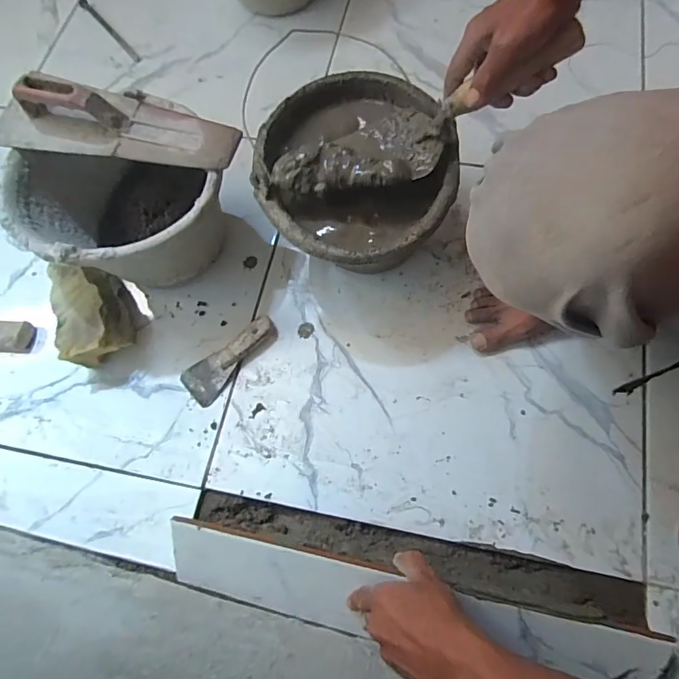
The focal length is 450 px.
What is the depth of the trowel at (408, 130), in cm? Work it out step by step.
Opposite edges: (271, 186), (584, 43)
True span parallel to the image plane ≈ 35.0 cm
Span in pixels = √((584 − 271)² + (186 − 43)²) = 344 px
Depth = focal length × true span / span in pixels = 450 × 35.0 / 344 = 45.8 cm
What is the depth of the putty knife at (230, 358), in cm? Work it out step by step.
Opposite edges: (189, 393), (276, 328)
True span parallel to the image plane ≈ 13.8 cm
Span in pixels = √((276 − 189)² + (393 − 328)²) = 109 px
Depth = focal length × true span / span in pixels = 450 × 13.8 / 109 = 57.0 cm
